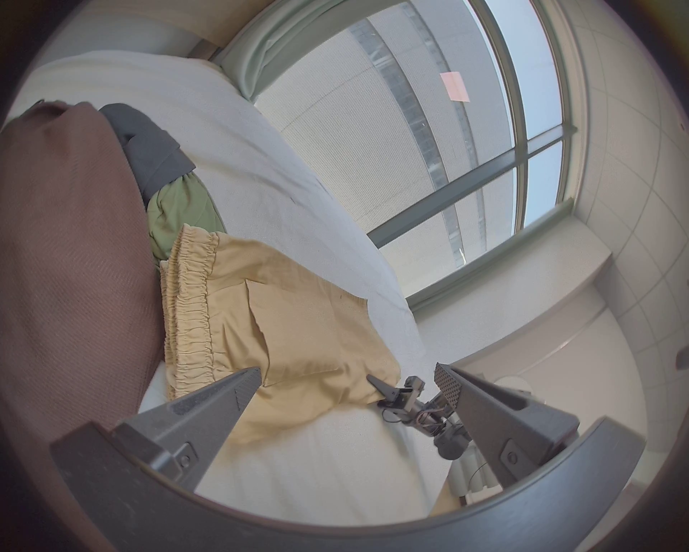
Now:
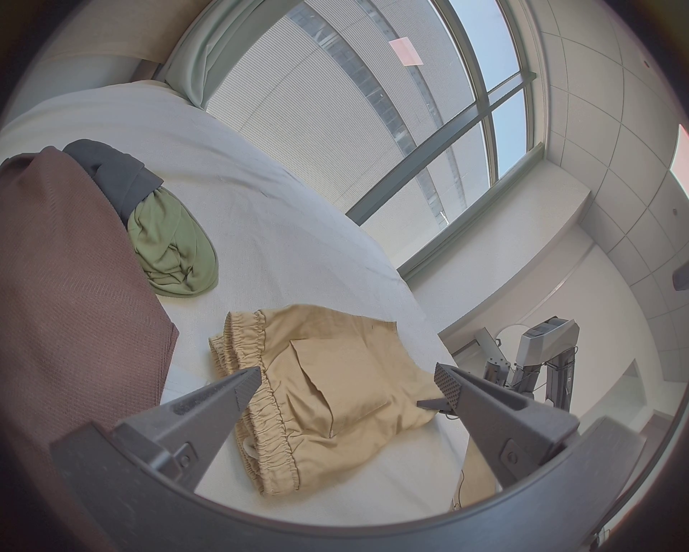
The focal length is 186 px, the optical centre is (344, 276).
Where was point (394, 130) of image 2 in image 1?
[429, 160]
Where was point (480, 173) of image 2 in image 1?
[506, 218]
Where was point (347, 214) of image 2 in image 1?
[368, 234]
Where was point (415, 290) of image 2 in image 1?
[420, 321]
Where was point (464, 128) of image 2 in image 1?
[499, 171]
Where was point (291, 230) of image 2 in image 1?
[312, 242]
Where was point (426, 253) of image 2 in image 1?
[438, 288]
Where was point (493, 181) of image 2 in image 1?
[518, 228]
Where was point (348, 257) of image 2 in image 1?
[362, 279]
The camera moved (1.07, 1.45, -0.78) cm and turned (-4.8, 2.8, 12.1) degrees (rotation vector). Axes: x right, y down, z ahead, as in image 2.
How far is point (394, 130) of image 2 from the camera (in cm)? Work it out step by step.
Same point in image 1: (429, 160)
Lens distortion: too large to triangulate
Depth: about 107.5 cm
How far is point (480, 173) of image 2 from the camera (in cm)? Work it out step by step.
Same point in image 1: (506, 218)
Lens distortion: too large to triangulate
Depth: about 159.6 cm
